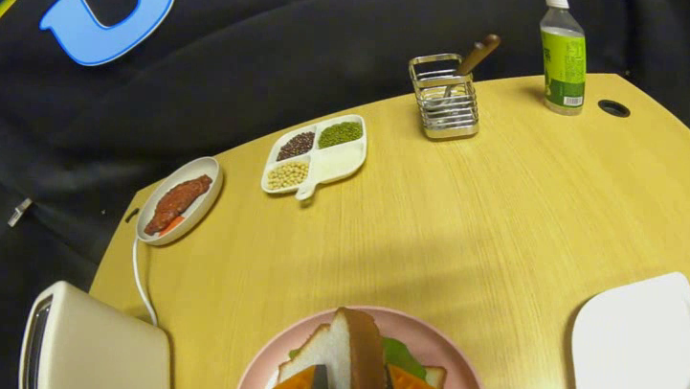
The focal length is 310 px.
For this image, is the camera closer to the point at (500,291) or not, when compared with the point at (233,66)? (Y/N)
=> Y
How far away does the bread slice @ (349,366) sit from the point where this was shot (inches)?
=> Roughly 4.3 inches from the viewpoint.
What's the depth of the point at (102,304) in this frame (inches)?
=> Maybe 8.8 inches.
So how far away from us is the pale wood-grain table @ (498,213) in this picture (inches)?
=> Roughly 11.4 inches.
